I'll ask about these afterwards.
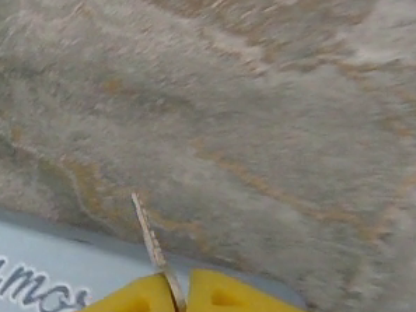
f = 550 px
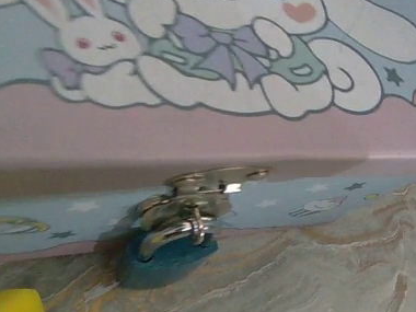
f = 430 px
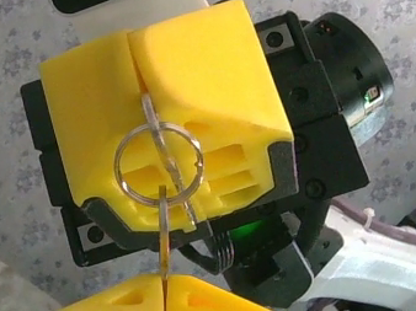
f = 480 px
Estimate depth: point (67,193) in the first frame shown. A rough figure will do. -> 23 cm
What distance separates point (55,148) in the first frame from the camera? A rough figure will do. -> 23 cm
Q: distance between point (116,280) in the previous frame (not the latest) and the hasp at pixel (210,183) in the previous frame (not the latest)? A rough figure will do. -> 6 cm
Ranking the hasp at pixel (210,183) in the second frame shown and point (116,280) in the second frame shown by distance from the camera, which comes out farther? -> Point (116,280) in the second frame shown
